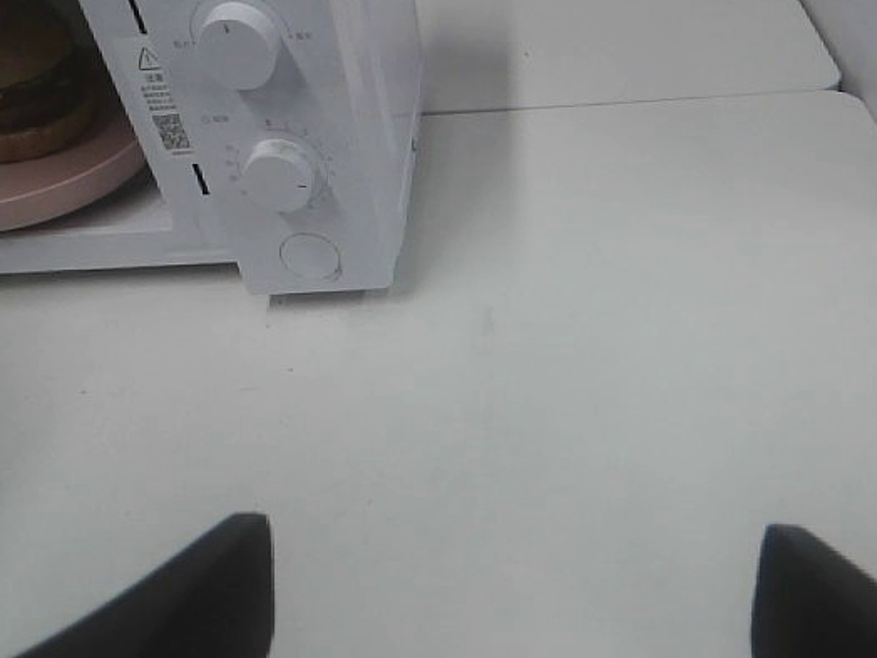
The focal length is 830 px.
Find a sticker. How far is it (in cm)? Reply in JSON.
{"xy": [136, 51], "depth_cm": 40.8}
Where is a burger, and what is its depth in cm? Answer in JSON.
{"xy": [39, 79], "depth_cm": 54.2}
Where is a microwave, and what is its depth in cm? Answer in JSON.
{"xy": [255, 138], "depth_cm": 44.1}
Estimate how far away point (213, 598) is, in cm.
9.4
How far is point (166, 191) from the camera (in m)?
0.466
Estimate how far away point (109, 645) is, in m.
0.080
